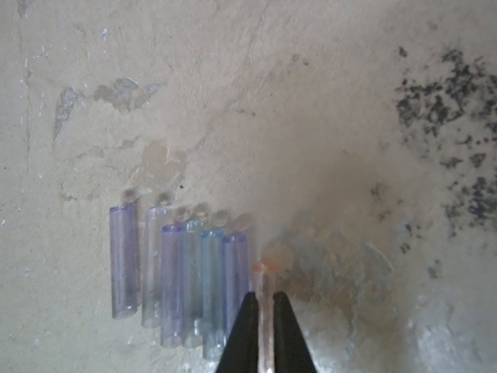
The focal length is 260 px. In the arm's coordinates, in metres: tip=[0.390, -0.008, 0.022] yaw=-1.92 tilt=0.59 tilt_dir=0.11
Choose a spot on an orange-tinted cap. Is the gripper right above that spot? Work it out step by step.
Orange-tinted cap: at (265, 278)
Where the gripper would land: (273, 295)
Offset right in the picture ≈ -0.003 m
Offset up in the picture ≈ 0.008 m
Picture right, in the arm's axes = (cos(yaw), sin(yaw)) = (cos(-1.92), sin(-1.92)) = (-0.342, -0.940)
Picture up, in the arm's axes = (-sin(yaw), cos(yaw)) = (0.940, -0.342)
Move = offset right × picture right + offset up × picture up = -0.003 × (-0.342, -0.940) + 0.008 × (0.940, -0.342) = (0.009, 0.000) m
Target = tip + move = (0.390, -0.008) + (0.009, 0.000) = (0.399, -0.008) m
Distance to move = √(0.009² + 0.000²) = 0.009 m
Lined up (within 0.02 m)? 0.009 < 0.02, so yes
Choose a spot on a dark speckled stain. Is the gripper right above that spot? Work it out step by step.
Dark speckled stain: at (488, 138)
Where the gripper would land: (273, 295)
Offset right in the picture ≈ 0.075 m
Offset up in the picture ≈ 0.058 m
Picture right, in the arm's axes = (cos(yaw), sin(yaw)) = (cos(-1.92), sin(-1.92)) = (-0.342, -0.940)
Picture up, in the arm's axes = (-sin(yaw), cos(yaw)) = (0.940, -0.342)
Move = offset right × picture right + offset up × picture up = 0.075 × (-0.342, -0.940) + 0.058 × (0.940, -0.342) = (0.029, -0.090) m
Target = tip + move = (0.390, -0.008) + (0.029, -0.090) = (0.419, -0.098) m
Distance to move = √(0.029² + (-0.090)²) = 0.095 m
Lined up (within 0.02 m)? 0.095 ≥ 0.02, so no
